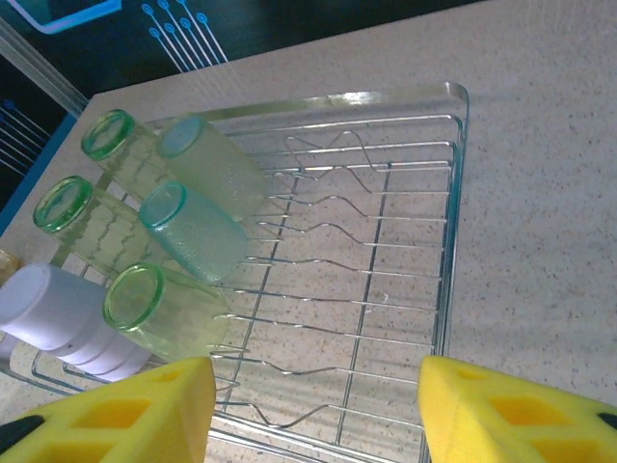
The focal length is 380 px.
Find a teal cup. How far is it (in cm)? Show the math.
Location: (192, 232)
Edges: (151, 191), (235, 267)
Span in pixels = √((235 − 151)² + (267 − 191)²) = 113 px
True span ≈ 11.4 cm
Distance = focal length × true span / span in pixels = 380 × 11.4 / 113 = 38.3 cm
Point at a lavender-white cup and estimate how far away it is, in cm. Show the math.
Location: (64, 323)
Edges: (58, 357), (94, 282)
Span in pixels = √((94 − 58)² + (357 − 282)²) = 83 px
True span ≈ 7.2 cm
Distance = focal length × true span / span in pixels = 380 × 7.2 / 83 = 33.0 cm
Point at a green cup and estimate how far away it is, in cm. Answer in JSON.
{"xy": [163, 308], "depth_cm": 31.5}
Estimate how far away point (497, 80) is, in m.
0.447
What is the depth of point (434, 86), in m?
0.323
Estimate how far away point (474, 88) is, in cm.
45.4
